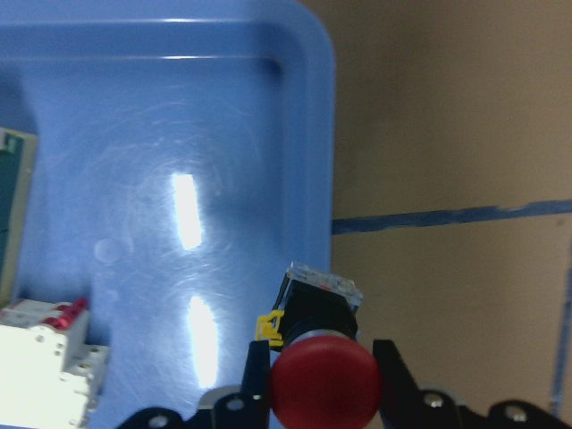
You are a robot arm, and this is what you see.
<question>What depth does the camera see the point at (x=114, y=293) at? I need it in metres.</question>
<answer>roughly 0.259 m</answer>
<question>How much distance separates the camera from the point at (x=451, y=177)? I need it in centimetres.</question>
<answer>roughly 27.3 cm</answer>
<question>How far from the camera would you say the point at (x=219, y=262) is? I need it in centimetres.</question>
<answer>roughly 26.2 cm</answer>
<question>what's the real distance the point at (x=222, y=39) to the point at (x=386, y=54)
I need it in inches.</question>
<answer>roughly 3.9 in</answer>
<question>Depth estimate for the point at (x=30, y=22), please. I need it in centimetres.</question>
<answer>roughly 20.3 cm</answer>
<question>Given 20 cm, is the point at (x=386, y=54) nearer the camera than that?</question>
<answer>nope</answer>
